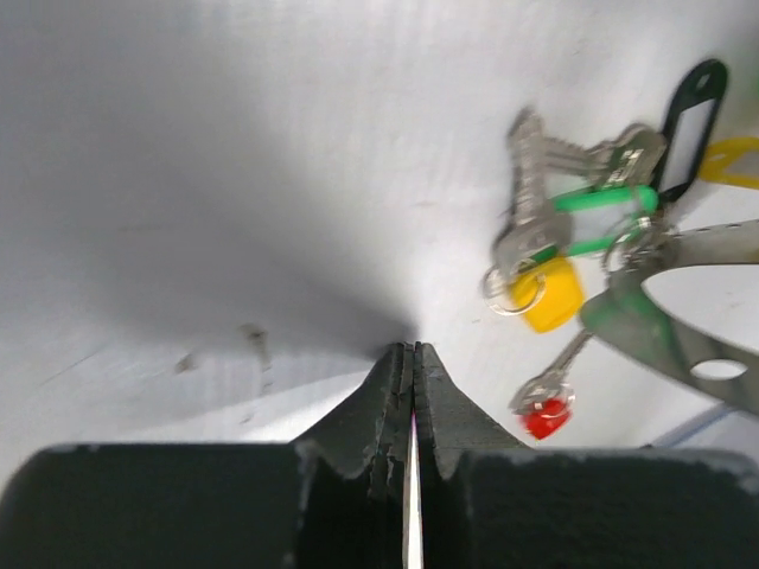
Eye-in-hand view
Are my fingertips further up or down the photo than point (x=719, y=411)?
up
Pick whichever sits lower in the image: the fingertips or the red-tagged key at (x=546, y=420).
the red-tagged key at (x=546, y=420)
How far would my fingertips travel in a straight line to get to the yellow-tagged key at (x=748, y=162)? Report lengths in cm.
about 12.0 centimeters
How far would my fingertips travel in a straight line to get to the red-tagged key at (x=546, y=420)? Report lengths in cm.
about 9.2 centimeters
